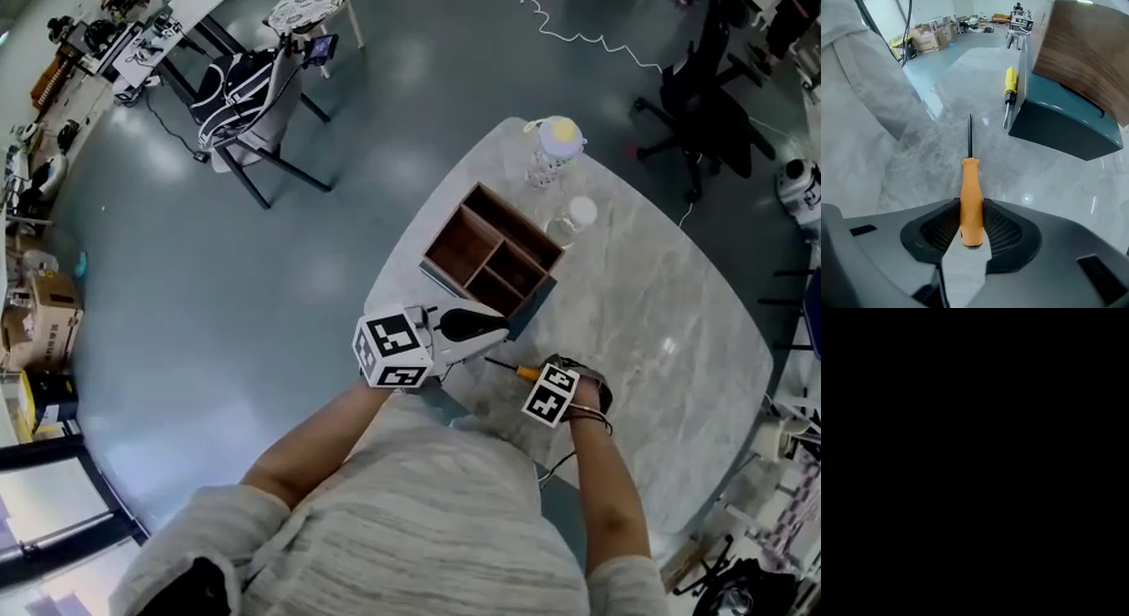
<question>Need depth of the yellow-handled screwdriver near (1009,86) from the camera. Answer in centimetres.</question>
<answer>It's about 13.9 cm away.</answer>
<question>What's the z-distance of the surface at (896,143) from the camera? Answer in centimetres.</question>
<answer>Estimated at 14.6 cm.</answer>
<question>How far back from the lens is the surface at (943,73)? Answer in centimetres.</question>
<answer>Close to 18.6 cm.</answer>
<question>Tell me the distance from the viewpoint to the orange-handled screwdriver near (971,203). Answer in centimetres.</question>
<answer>Roughly 10.7 cm from the viewpoint.</answer>
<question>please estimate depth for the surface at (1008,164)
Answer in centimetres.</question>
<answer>Estimated at 12.7 cm.</answer>
